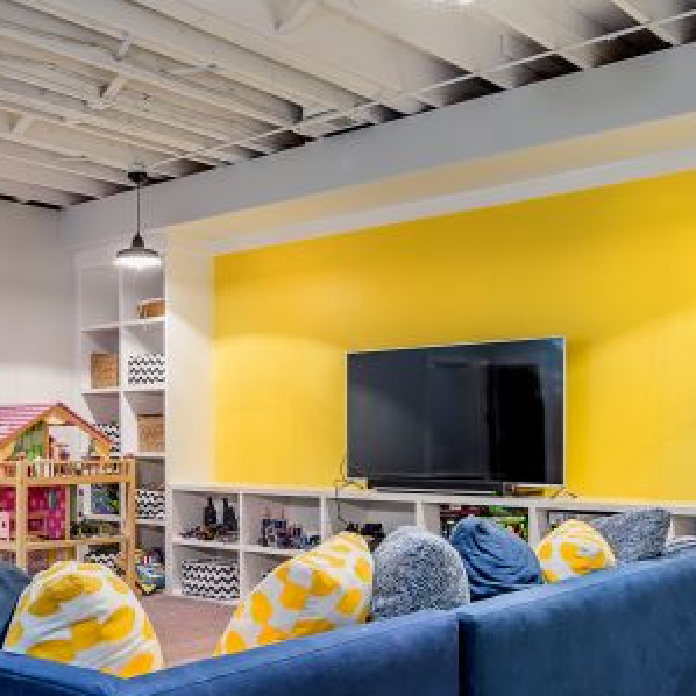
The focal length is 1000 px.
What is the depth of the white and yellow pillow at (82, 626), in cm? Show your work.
Opposite edges: (9, 623), (163, 658)
Real span ≈ 30.3 cm
Span in the image = √((163 − 9)² + (658 − 623)²) = 158 px
Distance = focal length × real span / span in the image = 1000 × 30.3 / 158 = 191.8 cm
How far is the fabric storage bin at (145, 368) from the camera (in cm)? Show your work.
Opposite edges: (125, 369), (165, 369)
Real span ≈ 26.8 cm
Span in the image = 165 − 125 = 40 px
Distance = focal length × real span / span in the image = 1000 × 26.8 / 40 = 670.0 cm
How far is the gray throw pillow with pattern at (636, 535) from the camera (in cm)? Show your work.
Opposite edges: (598, 532), (671, 515)
Real span ≈ 23.7 cm
Span in the image = √((671 − 598)² + (532 − 515)²) = 75 px
Distance = focal length × real span / span in the image = 1000 × 23.7 / 75 = 316.0 cm
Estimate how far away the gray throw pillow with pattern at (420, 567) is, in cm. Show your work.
Opposite edges: (372, 581), (469, 580)
Real span ≈ 21.7 cm
Span in the image = √((469 − 372)² + (581 − 580)²) = 97 px
Distance = focal length × real span / span in the image = 1000 × 21.7 / 97 = 223.7 cm
